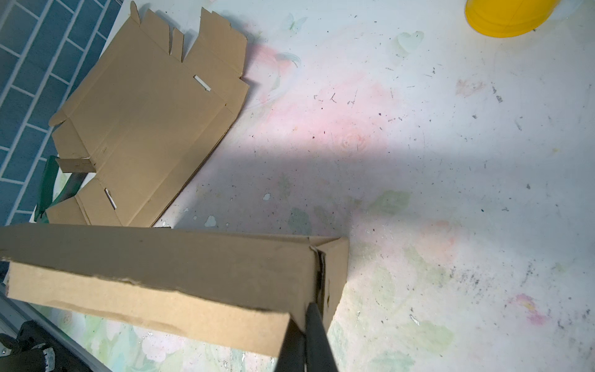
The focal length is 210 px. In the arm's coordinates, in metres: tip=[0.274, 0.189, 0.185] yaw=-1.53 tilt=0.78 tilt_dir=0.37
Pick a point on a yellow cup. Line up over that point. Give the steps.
Yellow cup: pixel (499, 18)
Where the gripper would land: (300, 315)
Gap right in the picture ≈ 0.197 m
Gap up in the picture ≈ 0.275 m
Picture right, in the arm's axes = (cos(yaw), sin(yaw)) = (cos(-1.53), sin(-1.53)) = (0.041, -0.999)
Picture up, in the arm's axes = (-sin(yaw), cos(yaw)) = (0.999, 0.041)
Move = gap right · picture right + gap up · picture up = 0.197 · (0.041, -0.999) + 0.275 · (0.999, 0.041) = (0.283, -0.186) m
New position = tip + move = (0.274, 0.189) + (0.283, -0.186) = (0.557, 0.003) m
Length of the move = √(0.283² + (-0.186)²) = 0.339 m
Lined up before the move (within 0.02 m)? 0.339 ≥ 0.02, so no
